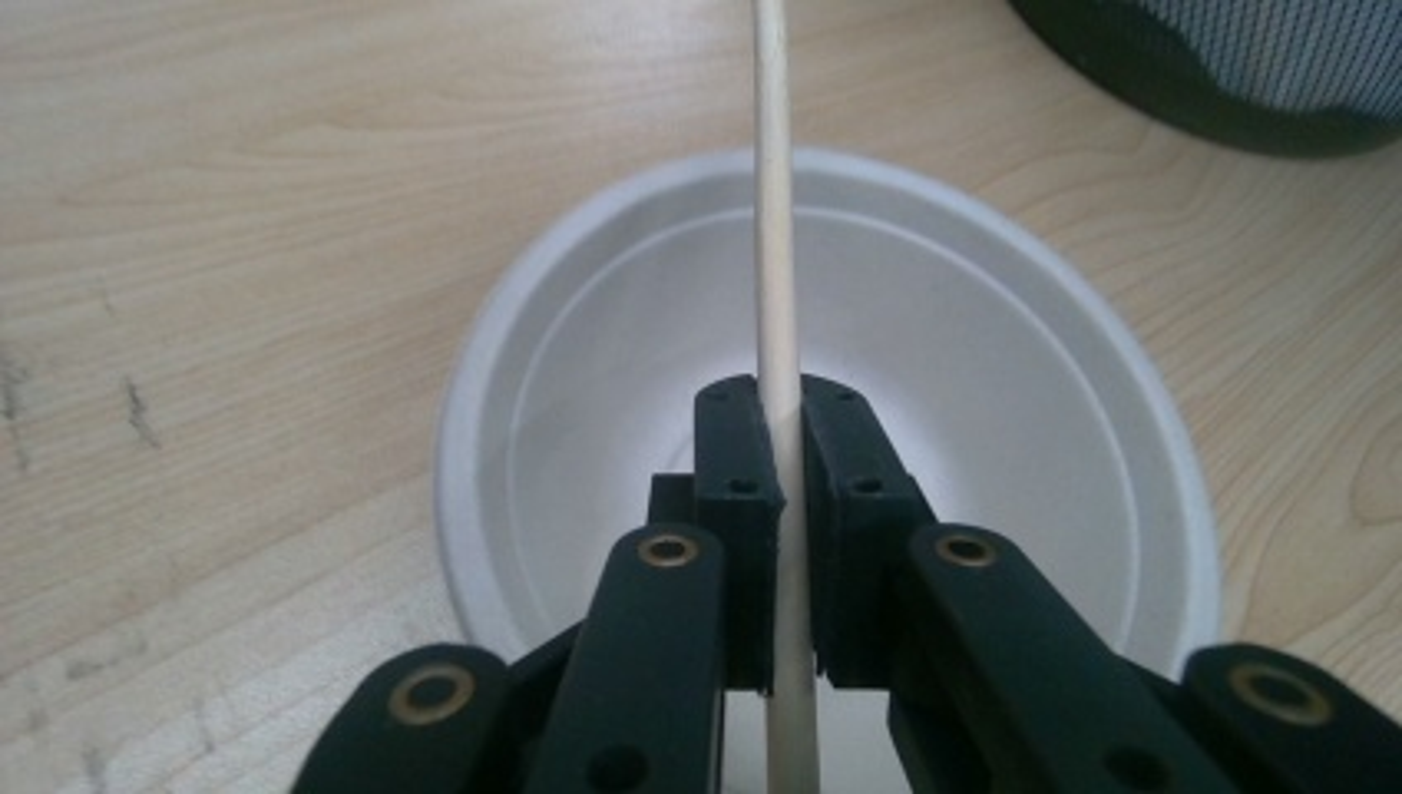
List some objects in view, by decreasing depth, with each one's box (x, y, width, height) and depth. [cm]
black mesh basket: [1012, 0, 390, 155]; 22.9 cm
white bowl: [436, 149, 781, 645]; 15.7 cm

